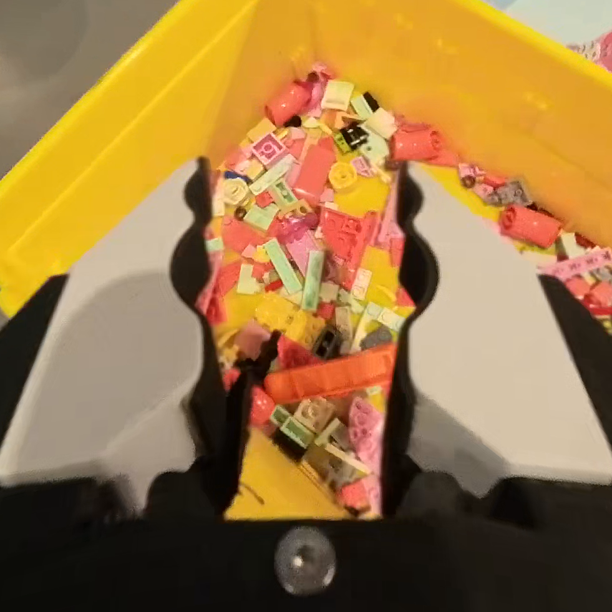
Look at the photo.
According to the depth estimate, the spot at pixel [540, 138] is 22 cm from the camera.
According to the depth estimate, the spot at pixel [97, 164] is 22 cm from the camera.
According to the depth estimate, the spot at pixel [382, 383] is 25 cm from the camera.
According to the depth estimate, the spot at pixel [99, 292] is 9 cm from the camera.
